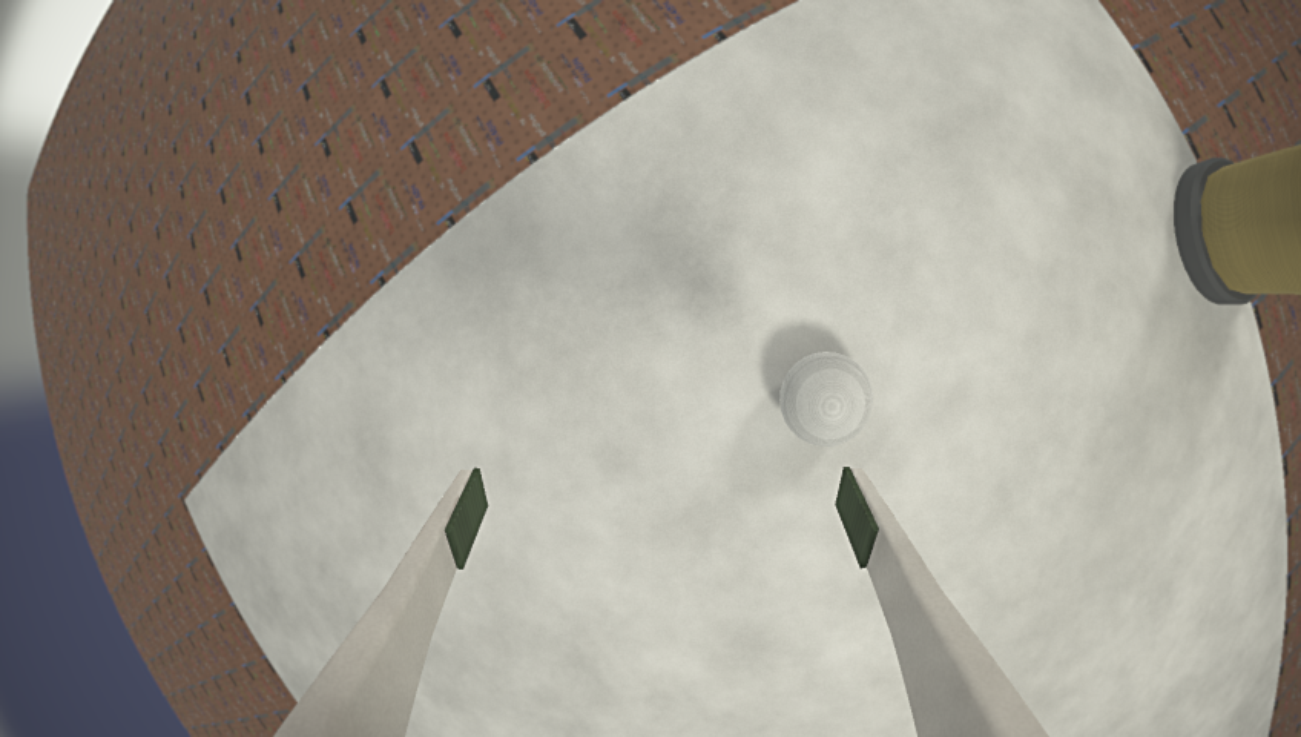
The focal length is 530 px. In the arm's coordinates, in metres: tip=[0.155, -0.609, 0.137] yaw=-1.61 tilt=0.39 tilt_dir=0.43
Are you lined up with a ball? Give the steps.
Ball: at (826, 399)
Spot straight below the gripper: (706, 414)
Offset right in the image ~ 0.054 m
Offset up in the image ~ 0.014 m
Image right, in the arm's axes = (cos(yaw), sin(yaw)) = (cos(-1.61), sin(-1.61)) = (-0.039, -0.999)
Image up, in the arm's axes = (-sin(yaw), cos(yaw)) = (0.999, -0.039)
Move = offset right * image right + offset up * image up = 0.054 * (-0.039, -0.999) + 0.014 * (0.999, -0.039) = (0.012, -0.054) m
Goal = tip + move = (0.155, -0.609) + (0.012, -0.054) = (0.167, -0.663) m
Distance to move = sqrt(0.012**2 + (-0.054)**2) = 0.055 m
Lined up (within 0.02 m)? 0.055 >= 0.02, so no
